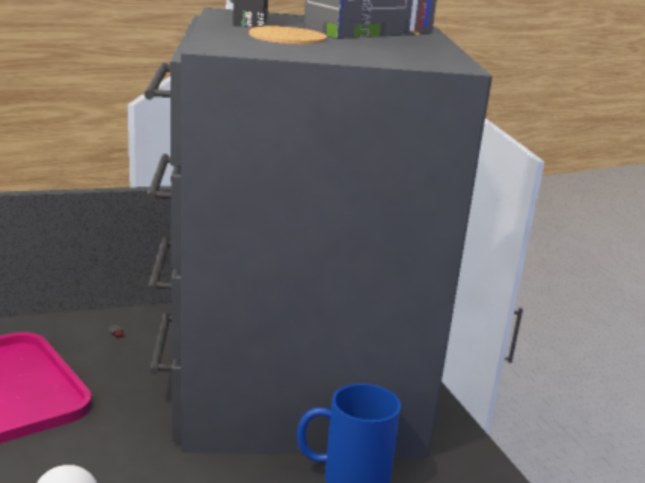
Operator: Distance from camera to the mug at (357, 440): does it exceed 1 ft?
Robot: yep
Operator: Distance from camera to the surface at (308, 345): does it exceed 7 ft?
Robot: nope
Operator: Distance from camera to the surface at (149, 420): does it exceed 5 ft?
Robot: nope
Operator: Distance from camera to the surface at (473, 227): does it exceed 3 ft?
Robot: yep
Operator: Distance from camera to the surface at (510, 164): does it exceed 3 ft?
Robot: yep
